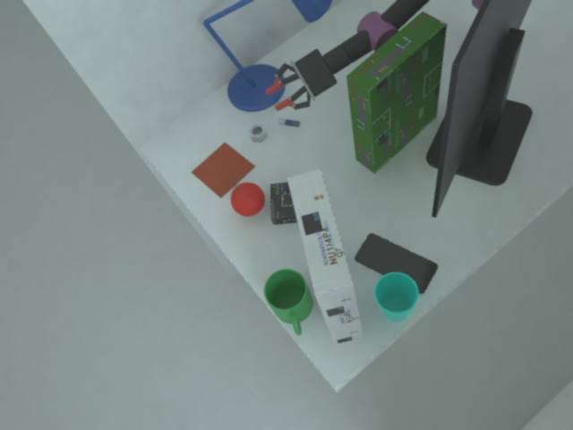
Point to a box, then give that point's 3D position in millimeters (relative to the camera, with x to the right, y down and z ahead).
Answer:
(397, 90), at (205, -230, 959)

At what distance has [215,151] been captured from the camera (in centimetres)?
122.9

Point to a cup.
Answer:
[396,296]

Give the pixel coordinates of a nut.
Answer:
(255,130)

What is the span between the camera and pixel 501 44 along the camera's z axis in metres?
0.87

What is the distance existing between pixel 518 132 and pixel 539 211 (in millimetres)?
186

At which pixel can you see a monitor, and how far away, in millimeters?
(469, 97), 739 millimeters

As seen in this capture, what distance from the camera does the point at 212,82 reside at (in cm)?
129.9

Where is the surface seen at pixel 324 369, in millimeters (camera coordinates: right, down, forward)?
(70, 283, 950)

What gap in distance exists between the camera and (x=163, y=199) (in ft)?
7.57

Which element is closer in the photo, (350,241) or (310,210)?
(310,210)

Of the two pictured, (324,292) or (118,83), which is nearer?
(324,292)

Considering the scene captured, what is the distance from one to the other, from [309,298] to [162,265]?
4.290 ft

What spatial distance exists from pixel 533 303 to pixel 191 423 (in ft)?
4.17

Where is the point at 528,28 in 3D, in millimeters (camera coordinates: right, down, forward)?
(578, -446, 1237)

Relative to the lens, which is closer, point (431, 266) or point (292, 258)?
point (431, 266)

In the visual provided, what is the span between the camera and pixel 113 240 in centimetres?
225.1

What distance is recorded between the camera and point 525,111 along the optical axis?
44.04 inches

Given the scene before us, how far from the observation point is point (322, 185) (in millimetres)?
805

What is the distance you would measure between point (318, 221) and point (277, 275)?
23.4 cm

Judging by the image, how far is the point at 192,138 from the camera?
4.151 ft
